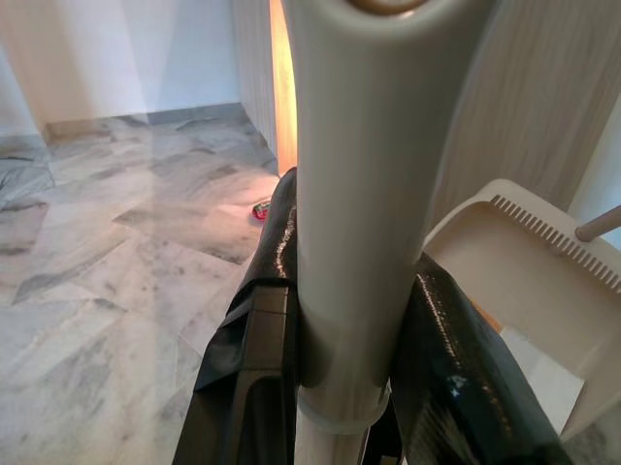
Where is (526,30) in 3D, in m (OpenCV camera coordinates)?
(0.350, -0.334, 0.650)

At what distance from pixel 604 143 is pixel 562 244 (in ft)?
1.80

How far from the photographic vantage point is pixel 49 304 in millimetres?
1133

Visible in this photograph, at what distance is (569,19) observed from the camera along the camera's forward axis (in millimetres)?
666

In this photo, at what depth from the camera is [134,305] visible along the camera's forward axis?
113.1 centimetres

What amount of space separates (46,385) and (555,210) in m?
1.08

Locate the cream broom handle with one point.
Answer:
[359,194]

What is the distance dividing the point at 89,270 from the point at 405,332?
1401mm

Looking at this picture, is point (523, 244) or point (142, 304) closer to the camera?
point (523, 244)

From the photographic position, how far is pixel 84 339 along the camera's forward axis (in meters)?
1.03

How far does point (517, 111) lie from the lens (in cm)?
75.0

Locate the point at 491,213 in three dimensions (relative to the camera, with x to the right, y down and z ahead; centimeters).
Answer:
(22.3, -2.4, 49.7)

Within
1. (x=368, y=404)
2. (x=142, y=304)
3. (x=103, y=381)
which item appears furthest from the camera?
(x=142, y=304)

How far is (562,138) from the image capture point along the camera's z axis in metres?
0.82

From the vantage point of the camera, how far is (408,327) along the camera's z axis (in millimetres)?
69

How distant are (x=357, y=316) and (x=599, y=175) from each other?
3.347 feet

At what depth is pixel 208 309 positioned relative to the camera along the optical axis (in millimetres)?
1112

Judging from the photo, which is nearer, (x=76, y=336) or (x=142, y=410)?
(x=142, y=410)
